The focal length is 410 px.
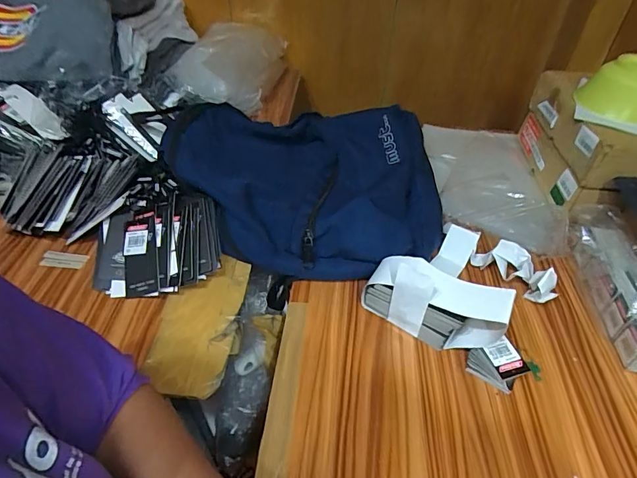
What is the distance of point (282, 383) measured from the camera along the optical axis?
460 mm

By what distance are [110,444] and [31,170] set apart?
470 millimetres

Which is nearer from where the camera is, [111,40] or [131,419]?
[131,419]

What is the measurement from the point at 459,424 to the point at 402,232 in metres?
0.250

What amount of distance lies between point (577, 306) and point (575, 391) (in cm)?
12.5

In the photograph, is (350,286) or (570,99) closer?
(350,286)

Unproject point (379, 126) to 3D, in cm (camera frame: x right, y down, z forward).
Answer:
(10.1, -18.6, 67.2)

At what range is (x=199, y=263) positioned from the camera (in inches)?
21.27

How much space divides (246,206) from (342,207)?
0.470ft

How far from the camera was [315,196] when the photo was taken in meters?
0.613

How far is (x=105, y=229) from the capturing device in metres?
0.583

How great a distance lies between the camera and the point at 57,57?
0.681 metres

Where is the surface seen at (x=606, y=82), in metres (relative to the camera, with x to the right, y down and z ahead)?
(0.436, -0.236, 0.616)

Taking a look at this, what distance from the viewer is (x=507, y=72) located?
1.143 m

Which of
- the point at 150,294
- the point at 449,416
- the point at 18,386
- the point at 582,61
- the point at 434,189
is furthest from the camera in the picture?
the point at 582,61

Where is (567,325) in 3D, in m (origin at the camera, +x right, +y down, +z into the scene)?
(0.319, 0.111, 0.523)

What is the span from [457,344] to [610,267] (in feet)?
0.681

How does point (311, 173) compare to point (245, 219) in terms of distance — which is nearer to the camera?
point (245, 219)

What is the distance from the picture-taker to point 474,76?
1.220m

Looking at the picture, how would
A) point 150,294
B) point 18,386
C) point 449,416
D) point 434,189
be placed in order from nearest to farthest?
point 18,386, point 449,416, point 150,294, point 434,189

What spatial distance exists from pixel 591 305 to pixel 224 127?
1.980 ft

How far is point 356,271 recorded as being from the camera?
0.555 meters

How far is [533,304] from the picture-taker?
1.780 ft
